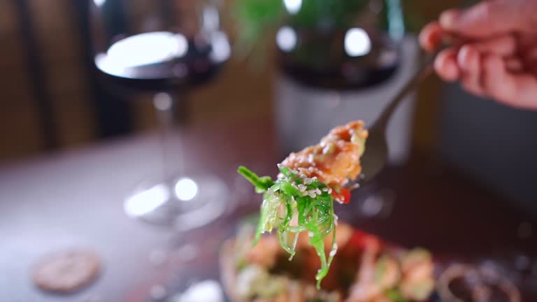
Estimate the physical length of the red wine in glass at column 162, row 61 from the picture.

Around 9.1 cm, longest side.

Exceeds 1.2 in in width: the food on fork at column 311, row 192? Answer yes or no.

yes

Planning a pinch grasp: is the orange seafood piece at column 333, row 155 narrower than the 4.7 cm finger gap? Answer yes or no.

yes

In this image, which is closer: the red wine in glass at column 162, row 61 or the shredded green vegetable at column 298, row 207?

The shredded green vegetable, it seems.

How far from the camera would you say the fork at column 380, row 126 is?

42.8 cm or so.

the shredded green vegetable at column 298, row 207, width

About 4.2 cm across.

